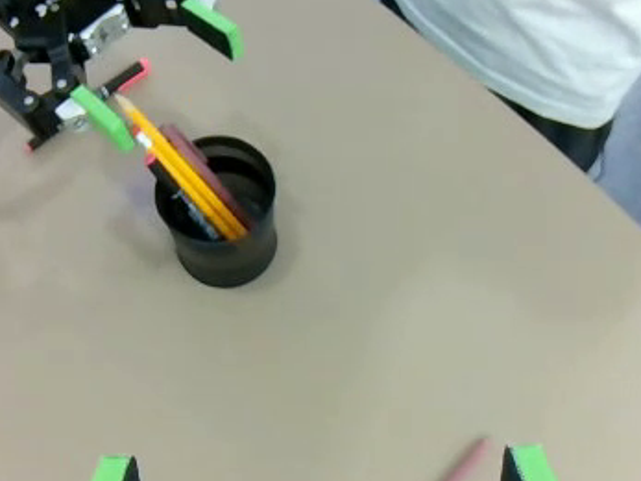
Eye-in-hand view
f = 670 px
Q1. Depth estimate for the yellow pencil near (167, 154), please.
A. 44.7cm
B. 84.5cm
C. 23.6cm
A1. A. 44.7cm

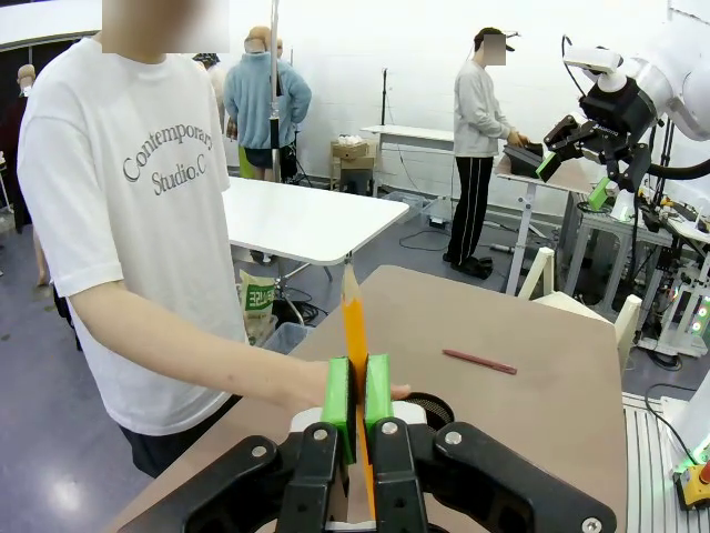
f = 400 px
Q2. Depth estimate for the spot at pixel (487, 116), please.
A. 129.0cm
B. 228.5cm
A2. B. 228.5cm

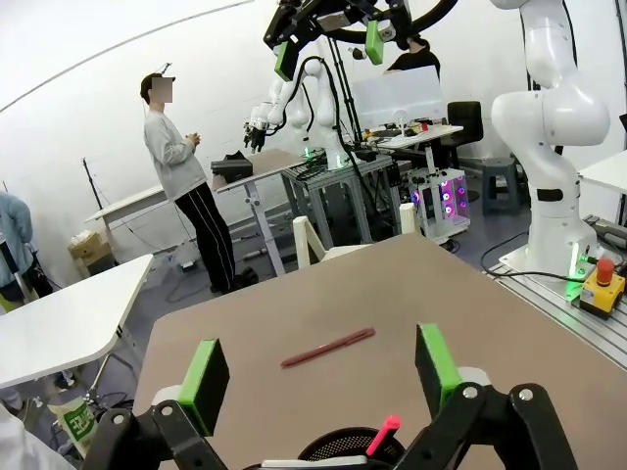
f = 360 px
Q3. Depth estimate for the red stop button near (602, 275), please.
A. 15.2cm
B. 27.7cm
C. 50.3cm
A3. C. 50.3cm

